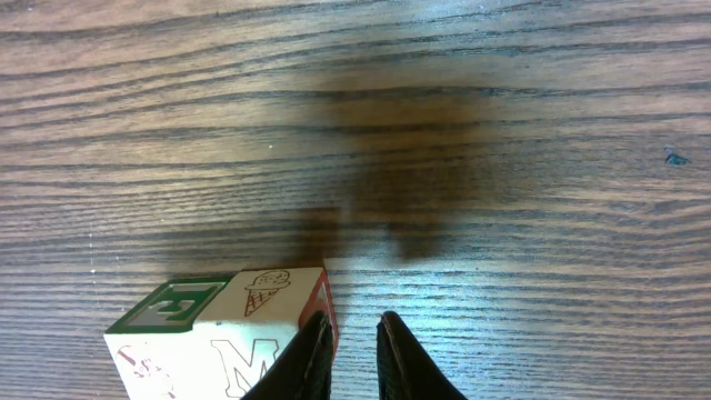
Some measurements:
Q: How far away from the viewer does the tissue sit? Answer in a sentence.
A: I can't find the tissue in this picture.
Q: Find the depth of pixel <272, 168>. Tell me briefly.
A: Roughly 11.0 centimetres from the viewpoint.
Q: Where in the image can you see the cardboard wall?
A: I can't spot any cardboard wall.
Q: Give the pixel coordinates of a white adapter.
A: I can't answer that: there isn't a white adapter in the photo.
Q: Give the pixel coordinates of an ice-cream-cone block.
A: <273, 291>
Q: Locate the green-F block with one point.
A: <176, 306>
